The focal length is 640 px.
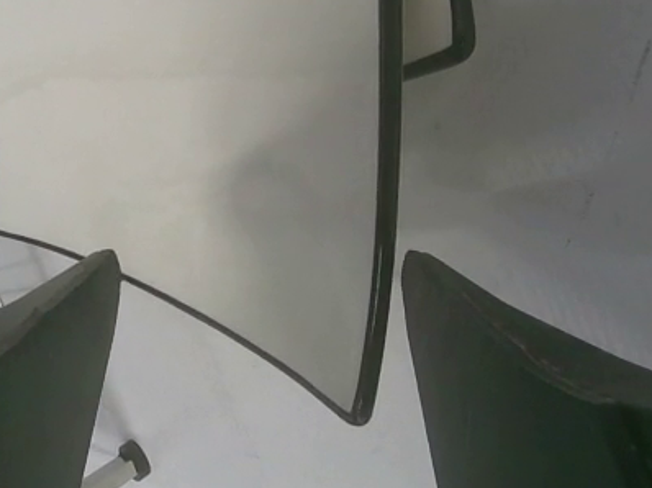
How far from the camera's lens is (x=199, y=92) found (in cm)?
18.4

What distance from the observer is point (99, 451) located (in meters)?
0.422

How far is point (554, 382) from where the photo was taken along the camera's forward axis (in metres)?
0.082

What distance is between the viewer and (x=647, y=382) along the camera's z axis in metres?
0.083

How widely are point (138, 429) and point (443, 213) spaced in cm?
26.6

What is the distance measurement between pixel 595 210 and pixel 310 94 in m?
0.069

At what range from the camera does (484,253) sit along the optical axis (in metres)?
0.165

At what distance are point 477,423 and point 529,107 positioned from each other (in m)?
0.072

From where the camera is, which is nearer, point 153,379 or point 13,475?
point 13,475

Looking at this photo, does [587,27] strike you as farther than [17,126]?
No

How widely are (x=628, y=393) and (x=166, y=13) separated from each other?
0.518 ft

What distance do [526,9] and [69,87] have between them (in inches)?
6.58

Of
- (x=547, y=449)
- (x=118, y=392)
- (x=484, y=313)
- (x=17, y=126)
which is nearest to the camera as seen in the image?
(x=547, y=449)

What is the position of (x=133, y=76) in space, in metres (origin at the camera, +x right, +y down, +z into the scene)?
(-0.063, -0.055, 0.202)

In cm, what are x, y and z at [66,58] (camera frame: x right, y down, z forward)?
(-9.6, -6.9, 22.3)

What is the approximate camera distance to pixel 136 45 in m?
0.196

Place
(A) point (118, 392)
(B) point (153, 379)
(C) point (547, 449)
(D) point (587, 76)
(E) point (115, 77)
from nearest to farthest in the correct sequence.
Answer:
(C) point (547, 449) < (D) point (587, 76) < (E) point (115, 77) < (B) point (153, 379) < (A) point (118, 392)

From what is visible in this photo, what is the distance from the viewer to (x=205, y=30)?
0.173 m

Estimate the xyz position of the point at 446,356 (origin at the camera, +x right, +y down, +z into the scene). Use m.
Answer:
(0.022, 0.020, 0.121)

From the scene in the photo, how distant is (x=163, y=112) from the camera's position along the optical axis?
0.199 metres

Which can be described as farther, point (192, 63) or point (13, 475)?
point (192, 63)

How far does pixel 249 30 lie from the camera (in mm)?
162

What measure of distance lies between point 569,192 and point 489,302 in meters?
0.043
